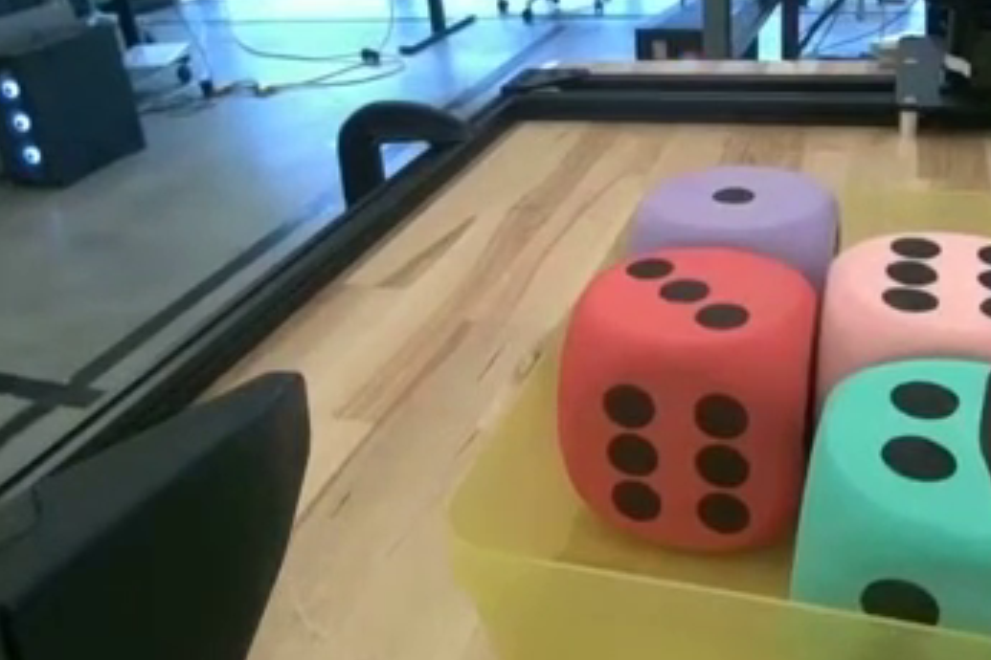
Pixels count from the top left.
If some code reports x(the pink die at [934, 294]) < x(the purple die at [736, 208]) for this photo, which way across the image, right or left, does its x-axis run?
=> Left.
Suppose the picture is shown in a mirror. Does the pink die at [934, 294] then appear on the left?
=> Yes.
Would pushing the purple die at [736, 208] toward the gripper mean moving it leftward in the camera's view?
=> Yes.
